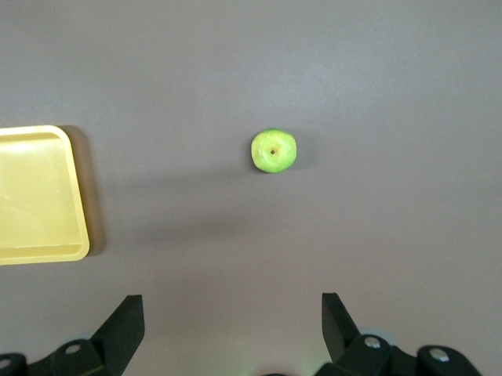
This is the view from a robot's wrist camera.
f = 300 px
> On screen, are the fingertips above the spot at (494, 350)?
Yes.
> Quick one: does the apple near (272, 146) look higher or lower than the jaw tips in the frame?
In the frame, the apple near (272, 146) appears higher than the jaw tips.
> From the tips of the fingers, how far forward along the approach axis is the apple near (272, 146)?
About 336 millimetres, forward only.
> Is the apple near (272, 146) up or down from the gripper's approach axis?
The gripper should go up.
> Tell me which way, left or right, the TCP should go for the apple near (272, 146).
Confirmed: right.
